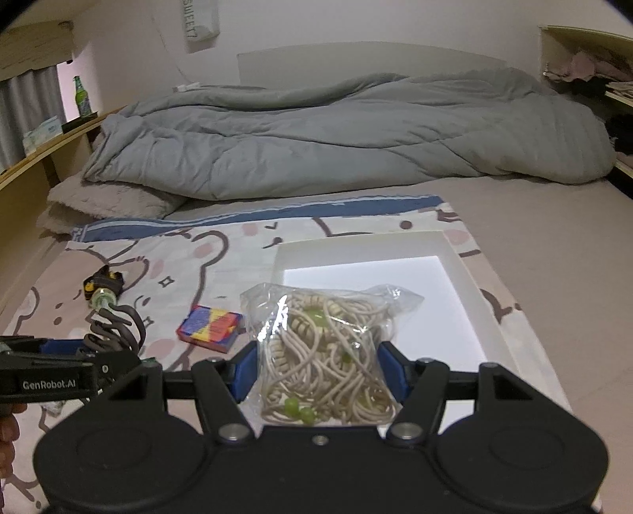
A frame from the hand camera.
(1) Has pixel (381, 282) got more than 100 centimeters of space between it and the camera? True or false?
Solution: false
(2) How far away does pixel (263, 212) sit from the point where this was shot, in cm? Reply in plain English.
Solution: Roughly 63.9 centimeters.
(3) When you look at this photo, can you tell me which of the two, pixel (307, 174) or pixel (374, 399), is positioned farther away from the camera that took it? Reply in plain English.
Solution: Pixel (307, 174) sits farther back.
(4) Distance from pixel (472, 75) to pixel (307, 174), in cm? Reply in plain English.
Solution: 78.5 centimeters or so.
